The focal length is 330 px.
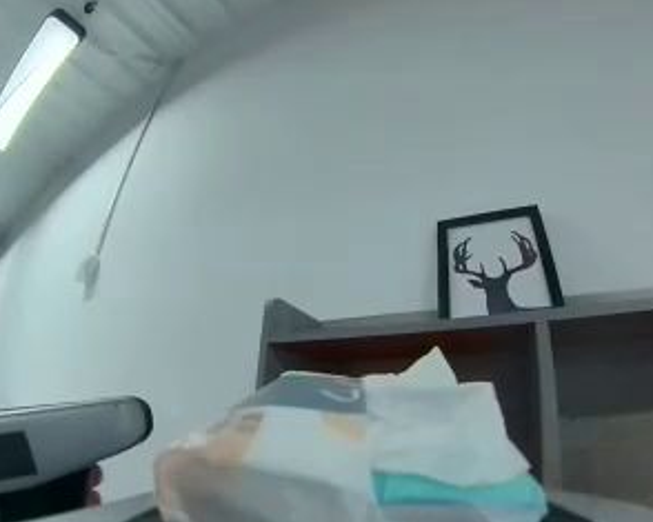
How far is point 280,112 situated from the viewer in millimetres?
913

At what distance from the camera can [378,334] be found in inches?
13.36

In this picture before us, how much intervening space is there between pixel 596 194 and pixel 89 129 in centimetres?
281.8

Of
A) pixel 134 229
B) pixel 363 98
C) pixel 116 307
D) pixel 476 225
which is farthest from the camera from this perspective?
pixel 134 229

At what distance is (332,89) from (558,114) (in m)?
0.540

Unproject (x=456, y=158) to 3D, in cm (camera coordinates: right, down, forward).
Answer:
(22.2, -18.3, 56.2)

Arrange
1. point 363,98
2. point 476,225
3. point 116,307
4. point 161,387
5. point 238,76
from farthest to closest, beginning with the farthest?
point 238,76, point 116,307, point 363,98, point 161,387, point 476,225

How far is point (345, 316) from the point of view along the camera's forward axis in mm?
525

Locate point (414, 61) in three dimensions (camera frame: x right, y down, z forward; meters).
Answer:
(0.198, -0.480, 0.746)

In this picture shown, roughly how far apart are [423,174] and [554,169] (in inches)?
8.56

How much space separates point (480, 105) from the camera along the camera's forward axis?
593 mm

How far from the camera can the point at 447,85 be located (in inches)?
25.86

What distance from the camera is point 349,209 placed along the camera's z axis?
625mm

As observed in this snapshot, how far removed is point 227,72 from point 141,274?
0.871 metres

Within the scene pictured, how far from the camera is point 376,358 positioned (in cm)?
42.7

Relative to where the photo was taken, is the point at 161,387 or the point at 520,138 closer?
the point at 520,138

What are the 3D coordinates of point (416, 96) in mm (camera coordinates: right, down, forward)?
(184, -353, 683)

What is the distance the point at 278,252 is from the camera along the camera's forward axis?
66.9 cm

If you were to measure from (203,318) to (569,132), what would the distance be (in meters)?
0.785

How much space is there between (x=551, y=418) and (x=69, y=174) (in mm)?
2831

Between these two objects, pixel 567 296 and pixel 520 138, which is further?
pixel 520 138

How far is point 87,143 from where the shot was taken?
217.1 centimetres

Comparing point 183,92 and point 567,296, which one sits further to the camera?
point 183,92
